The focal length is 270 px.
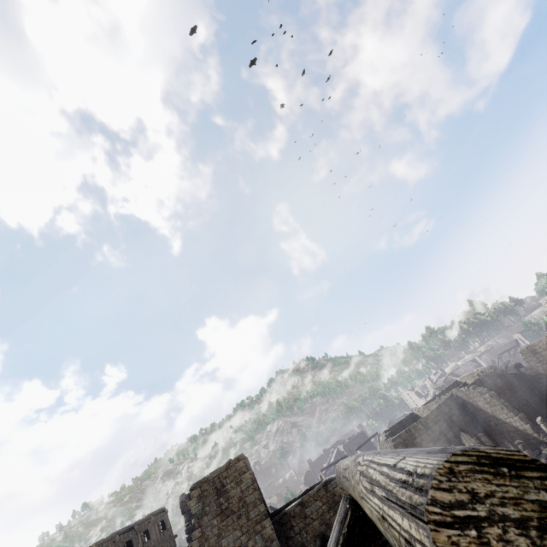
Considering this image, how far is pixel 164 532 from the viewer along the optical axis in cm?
2938

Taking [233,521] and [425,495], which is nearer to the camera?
[425,495]

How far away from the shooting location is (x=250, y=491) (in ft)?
63.7

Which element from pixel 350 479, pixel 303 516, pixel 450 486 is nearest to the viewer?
pixel 450 486

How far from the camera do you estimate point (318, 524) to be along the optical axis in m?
19.3

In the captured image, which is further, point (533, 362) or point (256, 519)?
point (533, 362)

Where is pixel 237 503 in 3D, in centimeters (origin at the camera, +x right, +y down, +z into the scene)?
(-253, 1601, 1902)

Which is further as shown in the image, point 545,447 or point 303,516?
point 545,447

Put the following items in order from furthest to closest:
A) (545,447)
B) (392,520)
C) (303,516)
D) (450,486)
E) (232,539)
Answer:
1. (545,447)
2. (303,516)
3. (232,539)
4. (392,520)
5. (450,486)

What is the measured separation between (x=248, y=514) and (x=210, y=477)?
350cm

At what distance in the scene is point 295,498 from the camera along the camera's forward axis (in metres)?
22.6

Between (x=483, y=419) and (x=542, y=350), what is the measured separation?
10.4 m

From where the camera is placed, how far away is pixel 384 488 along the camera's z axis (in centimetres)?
115

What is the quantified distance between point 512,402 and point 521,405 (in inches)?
40.0

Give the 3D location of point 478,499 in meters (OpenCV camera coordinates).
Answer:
(0.54, 0.60, 0.72)

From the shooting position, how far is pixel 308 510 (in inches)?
778

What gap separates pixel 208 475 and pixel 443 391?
3743 centimetres

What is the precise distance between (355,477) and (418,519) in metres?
1.58

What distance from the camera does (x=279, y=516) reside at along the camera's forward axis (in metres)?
19.5

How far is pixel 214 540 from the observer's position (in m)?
17.9

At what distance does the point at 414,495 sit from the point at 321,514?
25.3 meters

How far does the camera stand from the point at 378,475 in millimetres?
1326

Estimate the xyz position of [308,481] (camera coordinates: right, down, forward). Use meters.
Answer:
(8.69, 52.27, 68.69)
